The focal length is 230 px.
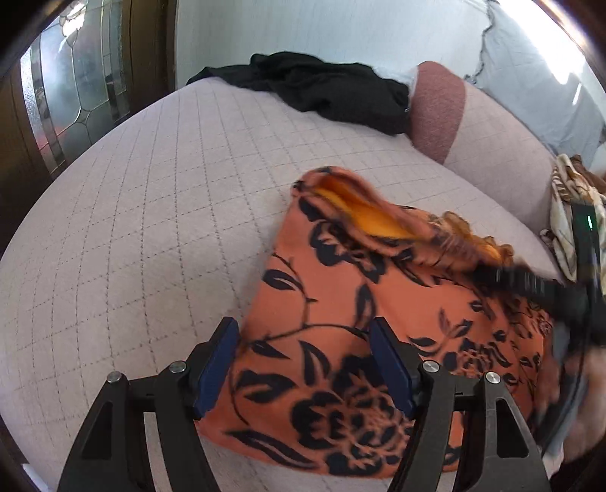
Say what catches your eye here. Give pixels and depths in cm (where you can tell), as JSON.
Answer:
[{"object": "orange floral garment", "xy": [341, 303]}, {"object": "quilted pale pink bed", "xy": [152, 189], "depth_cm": 21.0}, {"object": "crumpled black garment", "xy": [322, 87], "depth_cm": 34.6}]

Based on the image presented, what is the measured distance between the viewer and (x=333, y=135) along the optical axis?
33.5 centimetres

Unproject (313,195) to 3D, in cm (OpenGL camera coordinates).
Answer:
(1.0, 5.3, -18.9)

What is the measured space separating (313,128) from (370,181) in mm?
142

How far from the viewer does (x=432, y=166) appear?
0.37 m

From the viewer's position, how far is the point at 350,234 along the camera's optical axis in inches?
7.21

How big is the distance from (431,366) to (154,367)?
0.16 metres

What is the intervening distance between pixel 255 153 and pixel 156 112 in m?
0.28

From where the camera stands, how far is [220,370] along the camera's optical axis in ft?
0.28

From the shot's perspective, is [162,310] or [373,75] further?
[373,75]

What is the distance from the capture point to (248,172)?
0.806ft

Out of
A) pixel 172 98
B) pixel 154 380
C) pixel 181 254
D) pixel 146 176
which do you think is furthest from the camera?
pixel 172 98

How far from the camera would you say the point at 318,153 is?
0.29m

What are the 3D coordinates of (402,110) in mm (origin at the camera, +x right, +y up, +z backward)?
(205, 305, -372)

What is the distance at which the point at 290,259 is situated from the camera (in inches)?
6.33

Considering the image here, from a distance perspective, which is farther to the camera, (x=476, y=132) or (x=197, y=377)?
(x=476, y=132)

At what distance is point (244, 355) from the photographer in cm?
12.1

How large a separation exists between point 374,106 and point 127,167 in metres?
0.42
